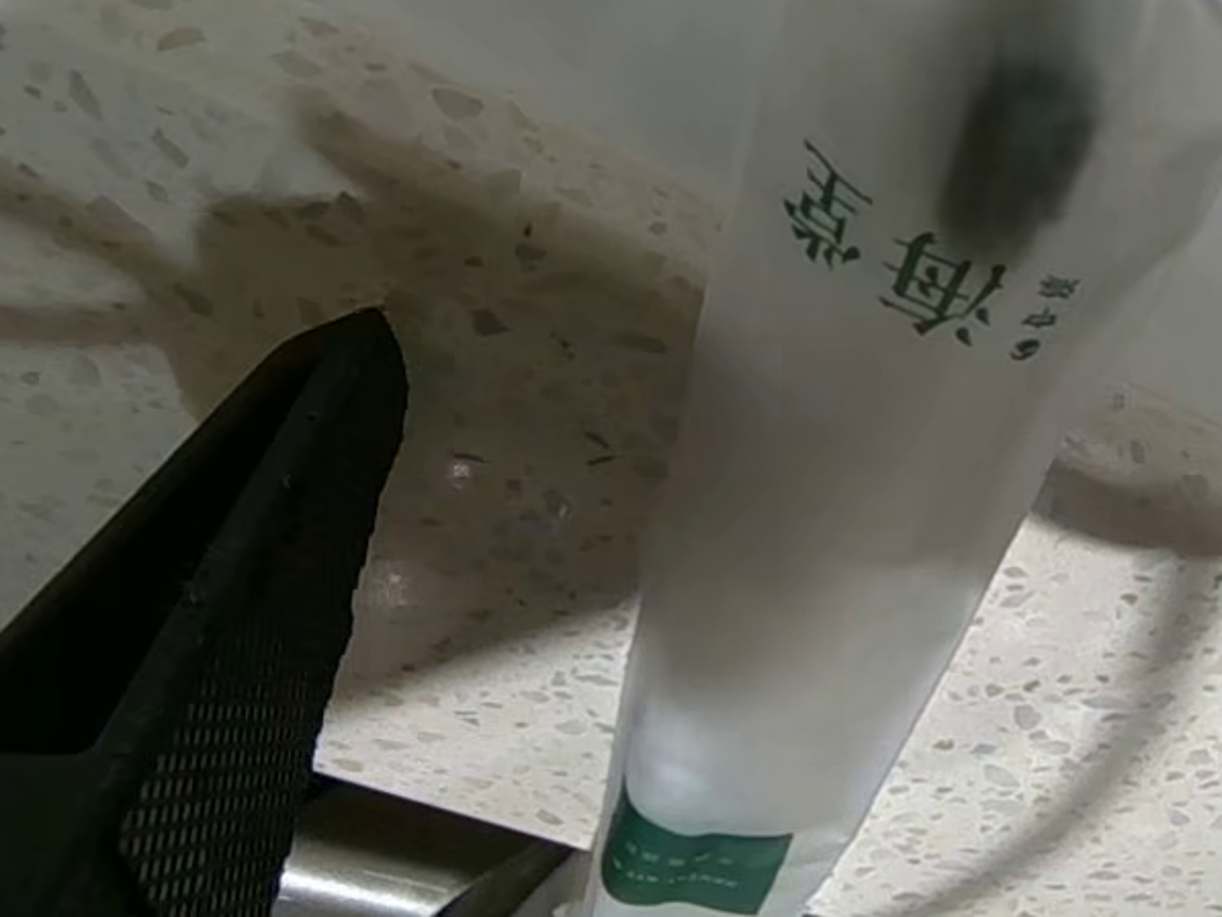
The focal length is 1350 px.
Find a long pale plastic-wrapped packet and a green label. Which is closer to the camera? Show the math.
Long pale plastic-wrapped packet: pixel (1014, 101), depth ≈ 9.3 cm
Green label: pixel (713, 872), depth ≈ 19.2 cm
Depths: 9.3 < 19.2
Answer: long pale plastic-wrapped packet
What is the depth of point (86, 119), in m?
0.116
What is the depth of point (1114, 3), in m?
0.090
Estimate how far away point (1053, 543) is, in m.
0.153
